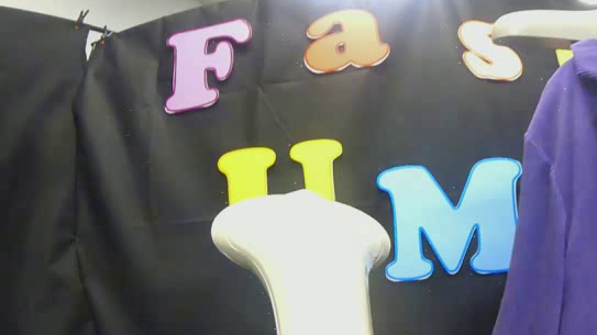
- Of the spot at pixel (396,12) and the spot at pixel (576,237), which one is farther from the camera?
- The spot at pixel (396,12) is the more distant one.
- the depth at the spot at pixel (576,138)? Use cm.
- 25.7 cm from the camera.
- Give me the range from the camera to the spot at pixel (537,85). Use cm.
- Roughly 79.3 cm.
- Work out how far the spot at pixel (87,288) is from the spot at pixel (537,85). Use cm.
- ~137.5 cm
